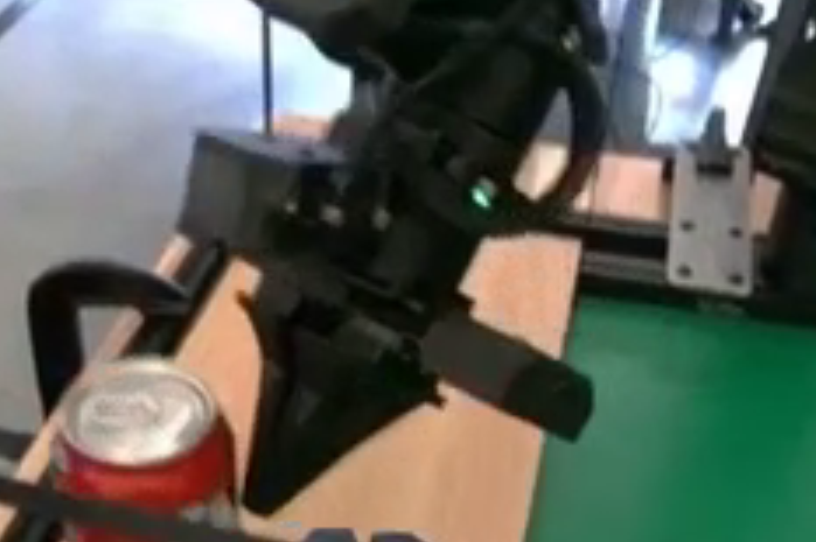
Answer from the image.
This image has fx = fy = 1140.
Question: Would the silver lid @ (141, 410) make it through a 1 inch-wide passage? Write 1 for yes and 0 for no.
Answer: 0

